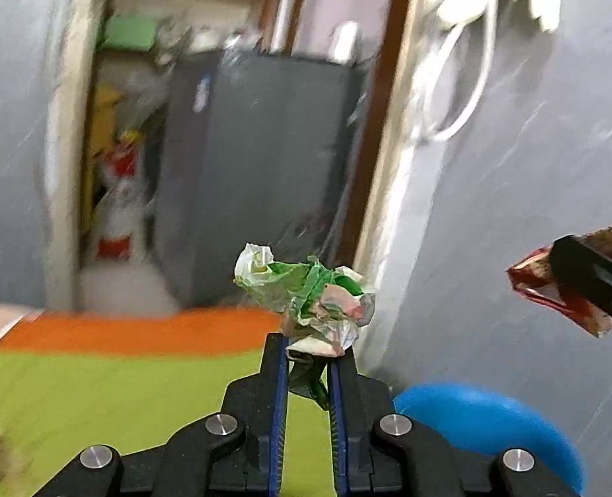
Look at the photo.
> closest to cam between the surface at (98, 125) and the surface at (339, 247)?
The surface at (339, 247).
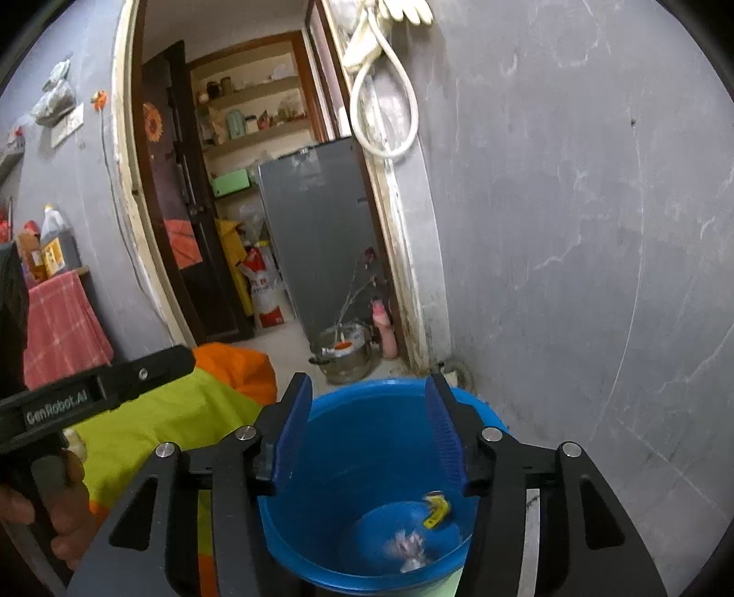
> closest to cam between the surface at (540, 439) and the surface at (415, 467)?
The surface at (415, 467).
